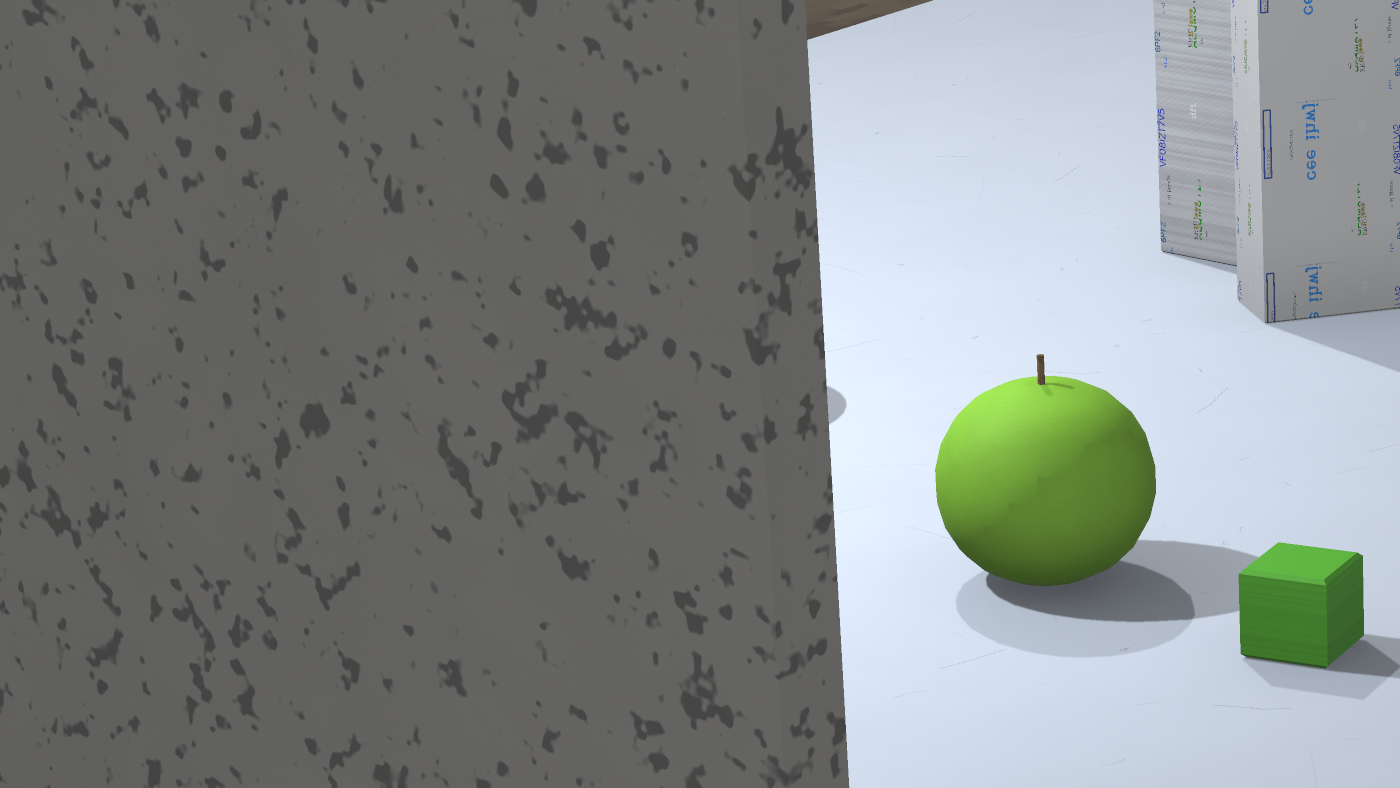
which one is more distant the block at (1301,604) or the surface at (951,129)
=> The surface at (951,129) is the farther one.
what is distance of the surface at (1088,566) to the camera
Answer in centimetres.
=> Close to 137 cm.
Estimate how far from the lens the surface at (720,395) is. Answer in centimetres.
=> 81 cm or so.
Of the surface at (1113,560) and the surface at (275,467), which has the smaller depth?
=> The surface at (275,467) is closer to the camera.
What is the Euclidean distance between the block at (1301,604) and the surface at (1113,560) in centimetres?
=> I'd say 10 cm.
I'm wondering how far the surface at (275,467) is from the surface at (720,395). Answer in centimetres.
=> Looks like 14 cm.
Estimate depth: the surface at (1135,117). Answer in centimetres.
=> Close to 203 cm.
